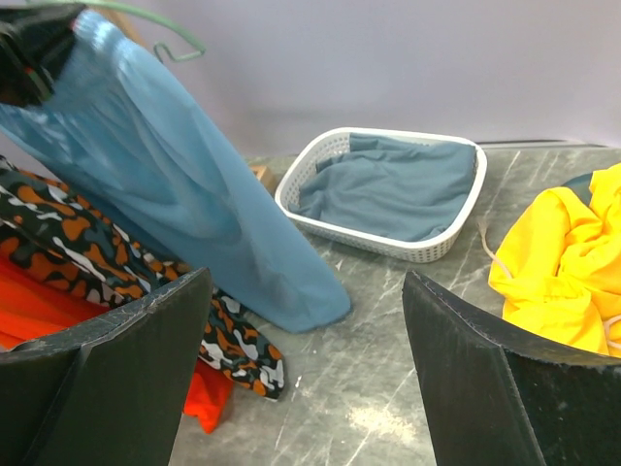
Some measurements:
Which of the spot at (14, 237) and the spot at (256, 293) is at the front, depth-wise?
A) the spot at (14, 237)
B) the spot at (256, 293)
A) the spot at (14, 237)
Camera-to-spot at (388, 338) range?
A) 81.3 centimeters
B) 114.8 centimeters
C) 57.6 centimeters
D) 162.2 centimeters
C) 57.6 centimeters
What distance is the spot at (515, 38) from the camera at?
A) 89.3 centimeters
B) 57.8 centimeters
B) 57.8 centimeters
Measure how far the spot at (515, 38) and the spot at (254, 306) are from each other.
A) 59.1 centimeters
B) 122.7 centimeters
C) 28.5 centimeters
D) 13.7 centimeters
A) 59.1 centimeters
Which one is more distant from the lens: the spot at (584, 291) or the spot at (254, 306)?
A) the spot at (254, 306)
B) the spot at (584, 291)
A) the spot at (254, 306)
Depth of the spot at (264, 96) from the viewer?
A) 24.3 centimeters
B) 83.3 centimeters
C) 44.9 centimeters
B) 83.3 centimeters
Distance of the spot at (584, 291) relative to the spot at (388, 338)?
A) 42.6 centimeters
B) 112.4 centimeters
C) 69.2 centimeters
D) 26.3 centimeters
D) 26.3 centimeters
